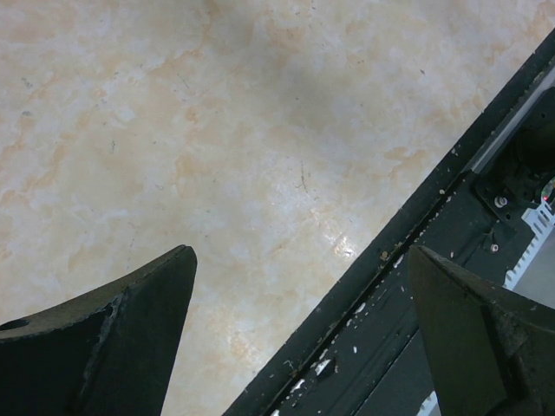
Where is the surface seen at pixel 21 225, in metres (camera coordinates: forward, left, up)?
(0.304, 0.201, -0.014)

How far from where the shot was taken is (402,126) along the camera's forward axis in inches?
15.87

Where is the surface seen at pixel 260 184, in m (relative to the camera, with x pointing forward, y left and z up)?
(0.356, 0.015, 0.022)

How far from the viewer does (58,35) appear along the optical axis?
32.9cm

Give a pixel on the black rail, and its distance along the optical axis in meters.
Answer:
(379,324), 0.366 meters

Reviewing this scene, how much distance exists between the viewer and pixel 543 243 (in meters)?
0.425

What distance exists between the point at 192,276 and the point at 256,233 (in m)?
0.199

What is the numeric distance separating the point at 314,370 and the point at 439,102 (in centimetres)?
32.1

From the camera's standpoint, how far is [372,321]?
1.196 feet

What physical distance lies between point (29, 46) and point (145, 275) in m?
0.310

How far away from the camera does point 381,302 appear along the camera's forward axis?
37.0 cm

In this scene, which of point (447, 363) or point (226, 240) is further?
point (226, 240)

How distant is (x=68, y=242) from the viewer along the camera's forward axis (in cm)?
31.1

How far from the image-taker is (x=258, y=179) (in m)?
0.356

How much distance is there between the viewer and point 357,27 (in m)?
0.404

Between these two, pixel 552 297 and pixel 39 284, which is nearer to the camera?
pixel 39 284

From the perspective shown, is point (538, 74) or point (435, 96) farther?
point (538, 74)

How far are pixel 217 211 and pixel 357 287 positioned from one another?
15.6 centimetres
